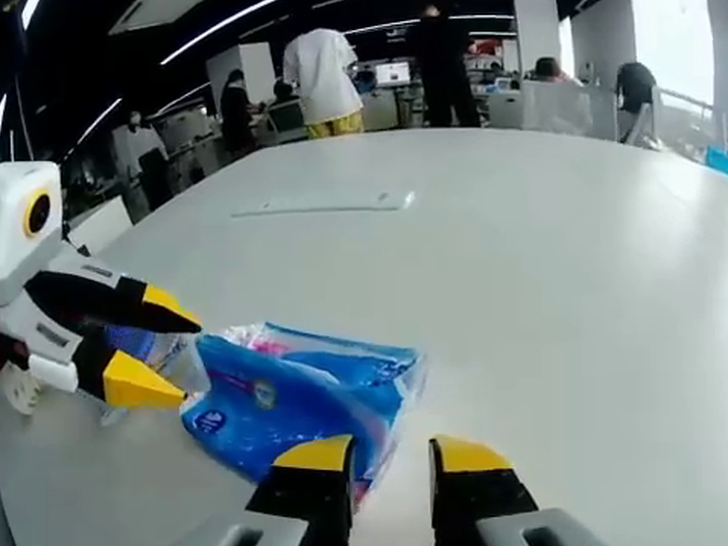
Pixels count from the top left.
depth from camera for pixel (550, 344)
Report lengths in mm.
181 mm
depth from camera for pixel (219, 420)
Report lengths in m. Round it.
0.17 m
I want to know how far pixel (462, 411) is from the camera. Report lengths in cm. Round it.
16 cm
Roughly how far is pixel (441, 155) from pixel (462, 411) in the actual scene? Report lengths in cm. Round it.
53 cm
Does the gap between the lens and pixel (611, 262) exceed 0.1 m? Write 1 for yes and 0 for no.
1
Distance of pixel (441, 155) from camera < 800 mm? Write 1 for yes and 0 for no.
1
